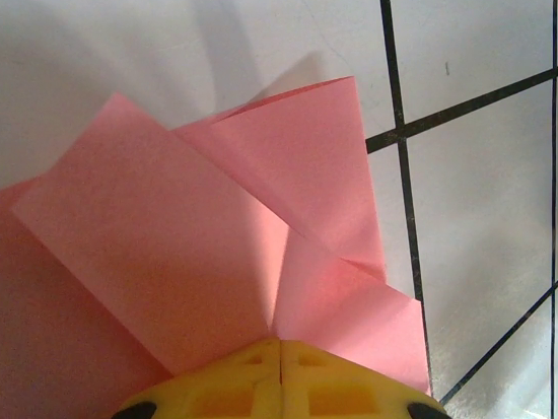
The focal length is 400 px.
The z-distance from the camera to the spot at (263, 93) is 8.4 cm.
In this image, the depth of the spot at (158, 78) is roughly 7.0 cm.
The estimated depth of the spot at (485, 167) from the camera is 14.2 cm.
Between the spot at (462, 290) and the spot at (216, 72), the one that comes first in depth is the spot at (216, 72).
